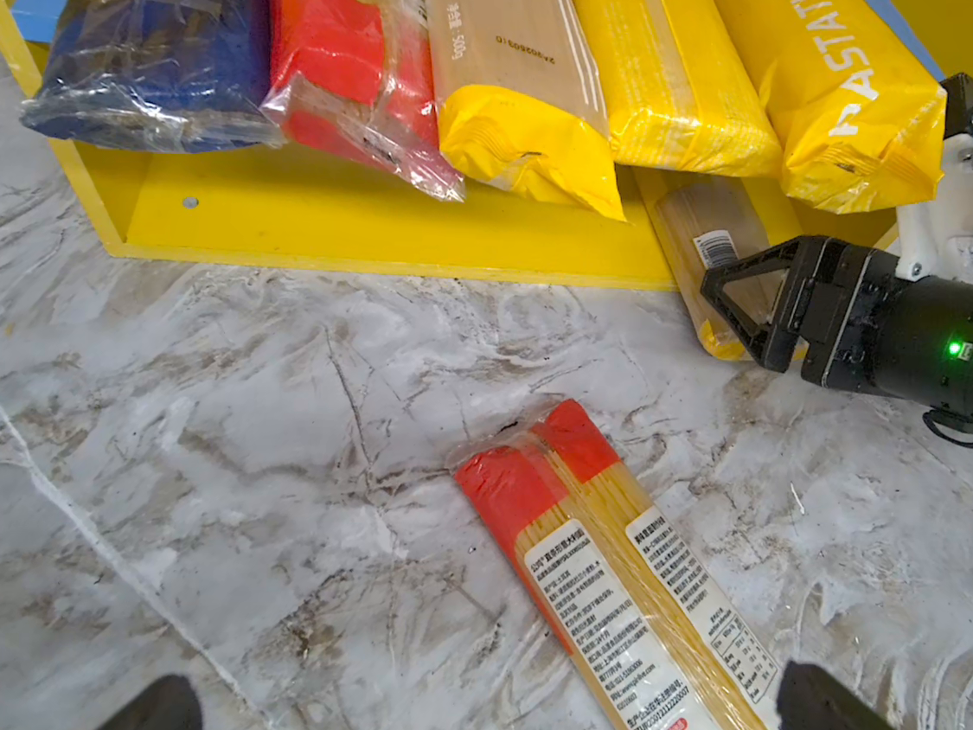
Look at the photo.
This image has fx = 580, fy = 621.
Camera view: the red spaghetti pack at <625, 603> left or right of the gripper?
right
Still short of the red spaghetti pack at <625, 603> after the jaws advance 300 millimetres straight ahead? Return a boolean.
false
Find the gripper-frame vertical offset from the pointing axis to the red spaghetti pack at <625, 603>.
128 millimetres down
